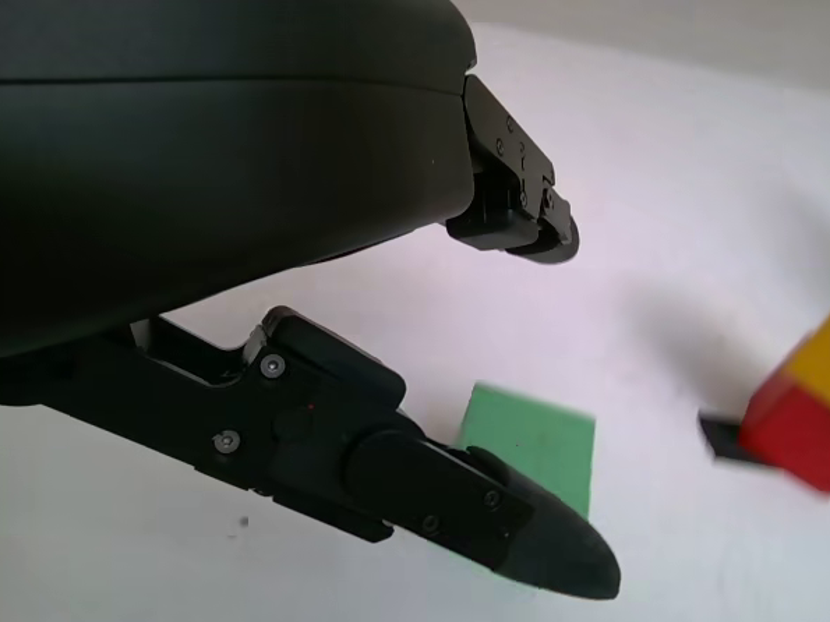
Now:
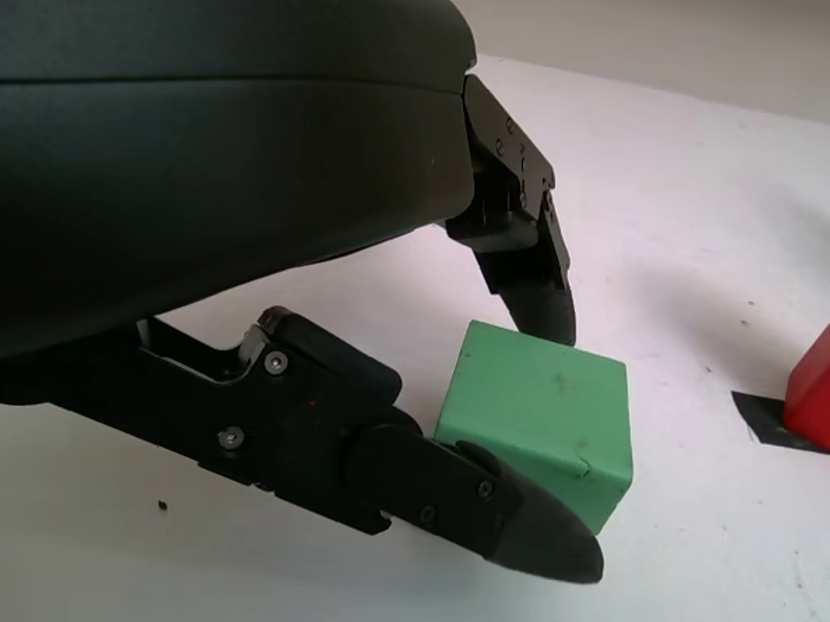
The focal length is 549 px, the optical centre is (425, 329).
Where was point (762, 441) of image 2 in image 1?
[716, 461]
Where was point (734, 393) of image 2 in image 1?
[700, 413]
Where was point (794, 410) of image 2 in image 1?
[750, 432]
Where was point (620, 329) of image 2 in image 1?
[603, 351]
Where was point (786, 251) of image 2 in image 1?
[776, 260]
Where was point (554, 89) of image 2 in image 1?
[571, 71]
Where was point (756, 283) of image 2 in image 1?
[740, 297]
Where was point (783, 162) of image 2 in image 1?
[795, 151]
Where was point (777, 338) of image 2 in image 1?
[748, 357]
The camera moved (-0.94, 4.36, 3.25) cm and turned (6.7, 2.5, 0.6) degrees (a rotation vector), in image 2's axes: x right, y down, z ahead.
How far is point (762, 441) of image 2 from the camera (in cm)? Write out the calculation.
Same point in image 1: (716, 461)
Lens distortion: small
Without the rotation = (716, 461) rotated by (-6.7, -2.5, -0.6) degrees = (697, 524)
Parallax in y = 524 − 441 = 83 px
Pixels from centre = 524 − 329 = 195 px
Depth = (focal length × move down − pixels from centre × move ahead) / parallax = (549 × 4.36 − 195 × 3.25) / 83 = (2393.64 − 633.75) / 83 = 1759.89 / 83 = 21.2 cm
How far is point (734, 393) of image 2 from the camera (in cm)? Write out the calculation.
Same point in image 1: (700, 413)
Lens distortion: small
Without the rotation = (700, 413) rotated by (-6.7, -2.5, -0.6) degrees = (678, 475)
Parallax in y = 475 − 393 = 82 px
Pixels from centre = 475 − 329 = 146 px
Depth = (focal length × move down − pixels from centre × move ahead) / parallax = (549 × 4.36 − 146 × 3.25) / 82 = (2393.64 − 474.5) / 82 = 1919.14 / 82 = 23.4 cm
